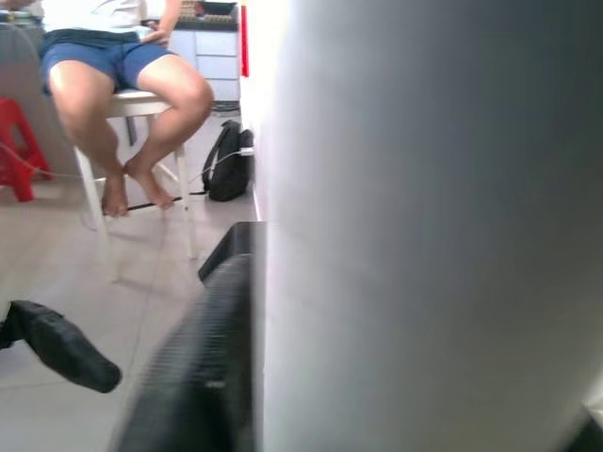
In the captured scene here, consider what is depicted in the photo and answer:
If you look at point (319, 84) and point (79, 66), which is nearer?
point (319, 84)

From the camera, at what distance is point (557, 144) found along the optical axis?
0.069 metres

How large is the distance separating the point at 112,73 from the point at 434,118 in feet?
3.724

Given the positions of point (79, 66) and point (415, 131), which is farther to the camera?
point (79, 66)

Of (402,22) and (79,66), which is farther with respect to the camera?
(79,66)

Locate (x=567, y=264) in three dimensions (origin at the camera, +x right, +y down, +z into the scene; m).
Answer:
(0.052, 0.009, 0.075)

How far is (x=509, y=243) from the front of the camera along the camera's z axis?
0.246ft

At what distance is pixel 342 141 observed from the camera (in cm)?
7.9

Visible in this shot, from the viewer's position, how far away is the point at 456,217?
75 millimetres

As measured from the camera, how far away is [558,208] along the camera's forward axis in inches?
2.84

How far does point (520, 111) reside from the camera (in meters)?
0.068

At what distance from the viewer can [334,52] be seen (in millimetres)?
76

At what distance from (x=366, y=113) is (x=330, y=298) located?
37 millimetres

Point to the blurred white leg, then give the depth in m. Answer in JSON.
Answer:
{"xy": [423, 226], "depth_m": 0.060}

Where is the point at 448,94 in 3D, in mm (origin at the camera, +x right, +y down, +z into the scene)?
(27, -23, 70)

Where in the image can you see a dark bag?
(230,165)

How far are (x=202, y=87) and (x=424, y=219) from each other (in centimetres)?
107.8

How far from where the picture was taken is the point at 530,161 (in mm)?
70
